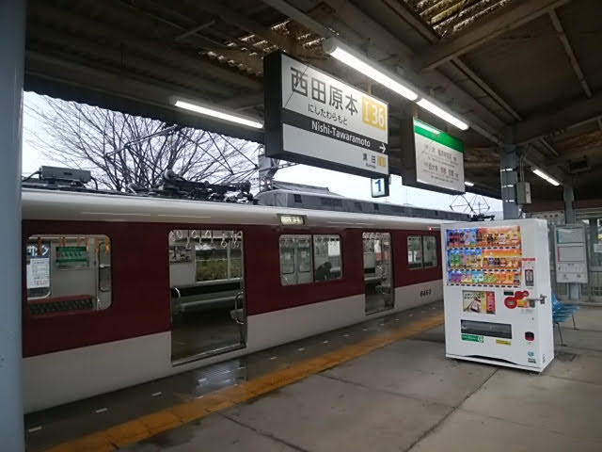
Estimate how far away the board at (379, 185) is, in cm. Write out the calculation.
Endpoints: (380, 177), (380, 197)
Real span ≈ 34.4 cm
Span in pixels = 197 - 177 = 20 px
Focal length ≈ 380 px
Distance from the camera = focal length * real span / span in pixels = 380 * 34.4 / 20 = 653.6 cm
